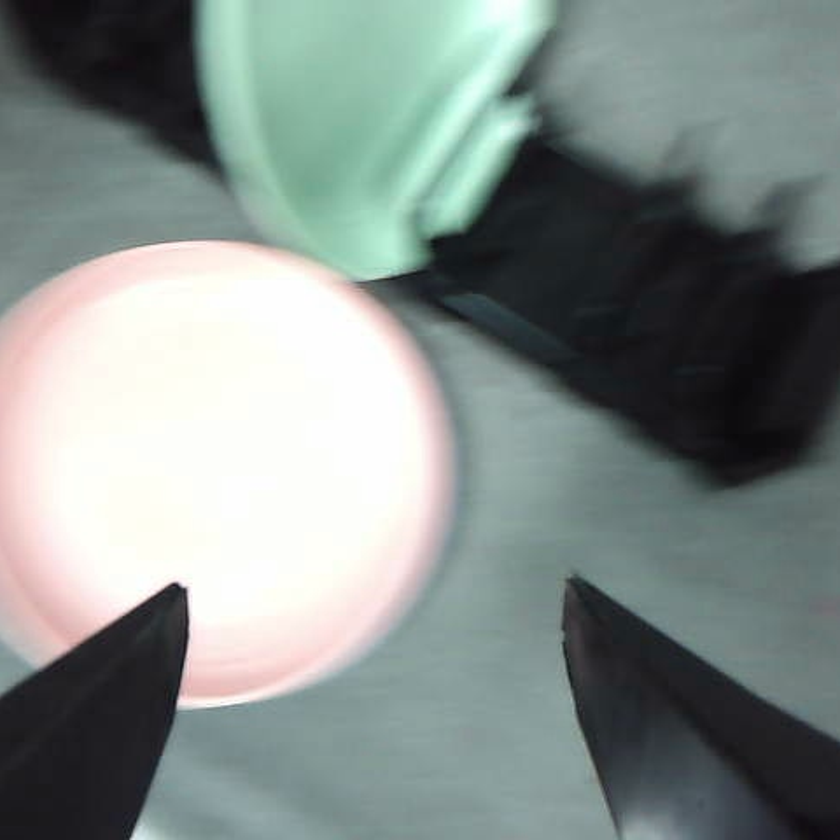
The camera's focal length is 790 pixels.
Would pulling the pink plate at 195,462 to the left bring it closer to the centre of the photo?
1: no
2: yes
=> 1
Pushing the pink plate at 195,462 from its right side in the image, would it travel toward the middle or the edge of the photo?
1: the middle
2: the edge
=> 2
